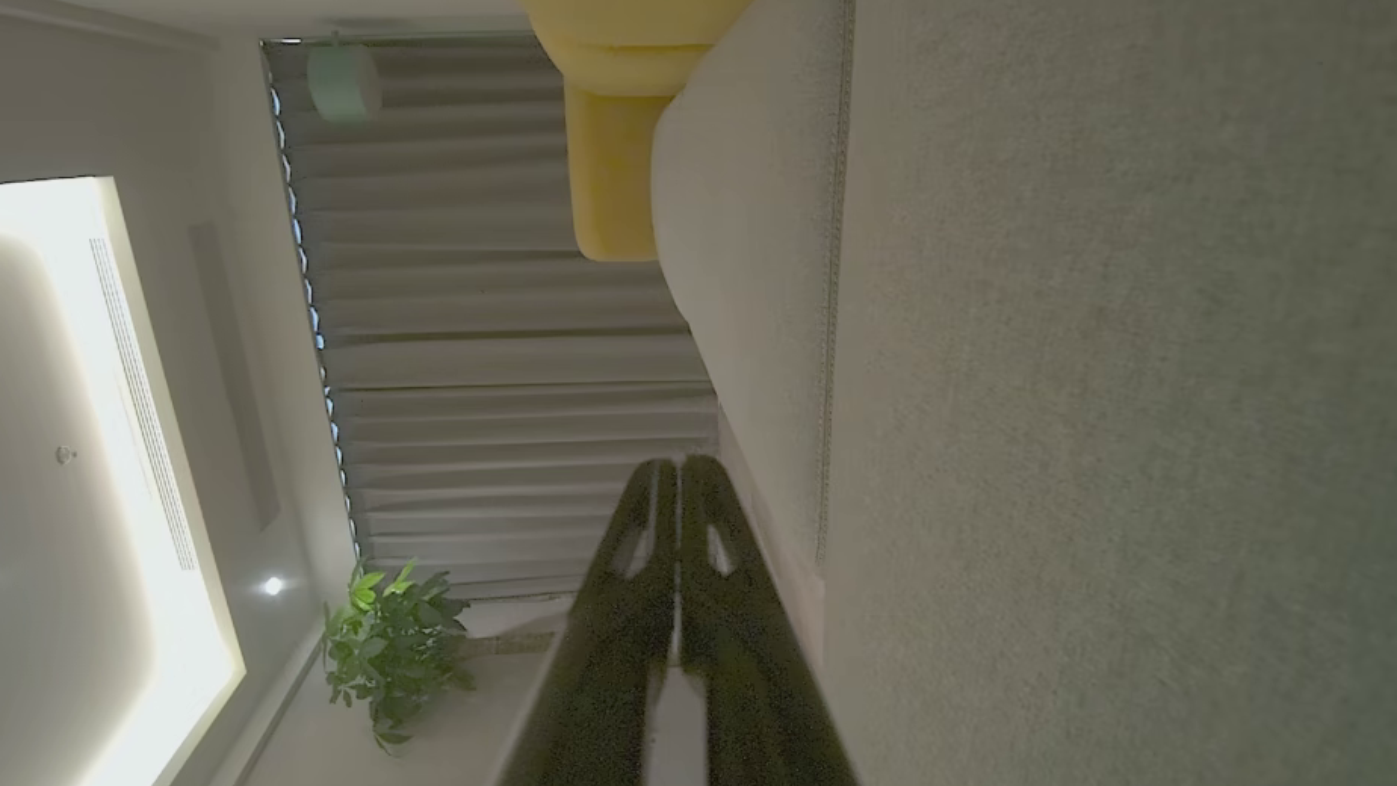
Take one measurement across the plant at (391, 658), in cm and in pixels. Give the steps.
Real size: about 60.3 cm
Endpoints: (328, 665), (456, 651)
Size in pixels = sqrt((456 - 328)^2 + (665 - 651)^2) = 129 px
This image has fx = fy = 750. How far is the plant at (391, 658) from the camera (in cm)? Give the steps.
Depth = focal length * real size / size in pixels = 750 * 60.3 / 129 = 350.6 cm
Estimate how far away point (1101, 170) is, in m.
0.17
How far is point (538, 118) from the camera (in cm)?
354.9
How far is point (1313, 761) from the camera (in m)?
0.12
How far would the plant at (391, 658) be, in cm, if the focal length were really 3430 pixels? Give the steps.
Depth = focal length * real size / size in pixels = 3430 * 60.3 / 129 = 1603.3 cm
